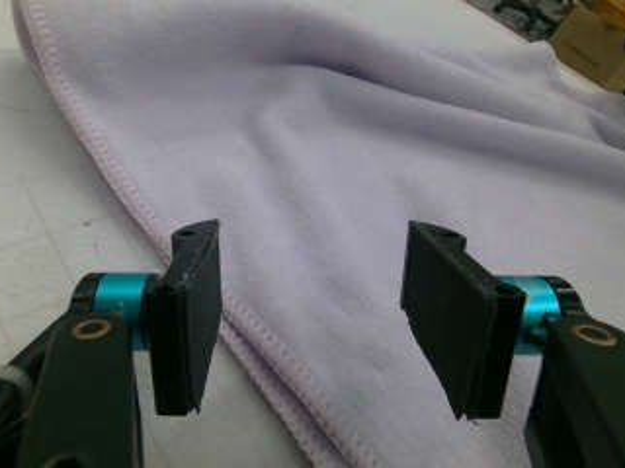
### Could you estimate how far the surface at <432, 412> is from the camera? Report lengths in inches.
Roughly 4.9 inches from the viewpoint.

### Find the depth of the towel at <405, 125>. Report lengths in inches.
Close to 8.8 inches.

### Roughly how far is the surface at <424, 283> from the towel at <405, 125> in the actual scene? Report lengths in inches.
Just about 5.8 inches.

